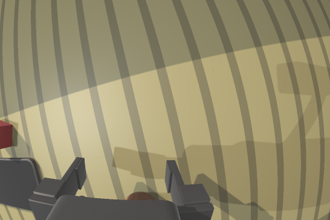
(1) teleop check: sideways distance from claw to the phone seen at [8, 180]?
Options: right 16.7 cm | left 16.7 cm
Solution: left 16.7 cm
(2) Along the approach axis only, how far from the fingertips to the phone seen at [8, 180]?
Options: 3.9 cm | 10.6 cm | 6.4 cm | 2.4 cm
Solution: 3.9 cm
